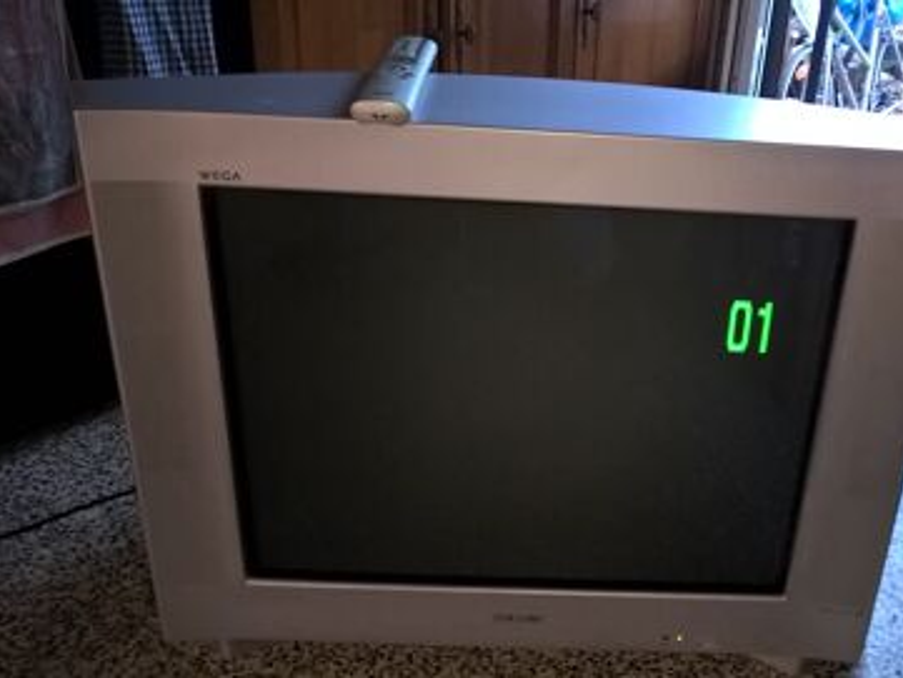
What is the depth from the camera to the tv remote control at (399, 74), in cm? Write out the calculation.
Edges: (413, 35), (376, 123)
Actual size parallel to the image plane ≈ 8.7 cm
Apparent size = √((413 - 376)² + (123 - 35)²) = 95 px
Focal length ≈ 960 px
Depth = focal length × actual size / apparent size = 960 × 8.7 / 95 = 87.9 cm
